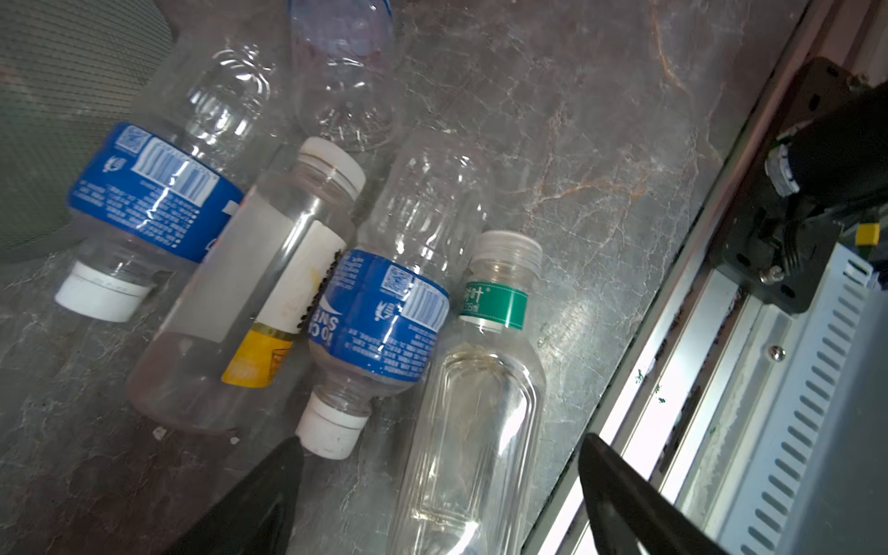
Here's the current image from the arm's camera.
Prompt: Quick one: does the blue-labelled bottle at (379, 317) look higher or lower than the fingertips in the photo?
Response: The blue-labelled bottle at (379, 317) is higher in the photo.

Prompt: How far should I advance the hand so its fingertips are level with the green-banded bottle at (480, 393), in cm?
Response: Around 4.7 cm forward.

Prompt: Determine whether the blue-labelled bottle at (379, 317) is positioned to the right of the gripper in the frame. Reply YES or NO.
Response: NO

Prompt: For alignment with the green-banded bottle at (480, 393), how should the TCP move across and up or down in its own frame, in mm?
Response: Move 20 mm to the right and 25 mm down.

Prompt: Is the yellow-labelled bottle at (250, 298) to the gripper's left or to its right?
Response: Hmm, left.

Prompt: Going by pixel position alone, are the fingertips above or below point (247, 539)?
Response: In the camera image, the fingertips are above point (247, 539).

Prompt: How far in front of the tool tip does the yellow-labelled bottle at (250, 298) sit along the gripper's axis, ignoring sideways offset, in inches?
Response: The yellow-labelled bottle at (250, 298) is 2.7 in ahead.

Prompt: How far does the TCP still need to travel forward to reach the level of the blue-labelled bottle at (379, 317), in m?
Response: That'd be 0.057 m.

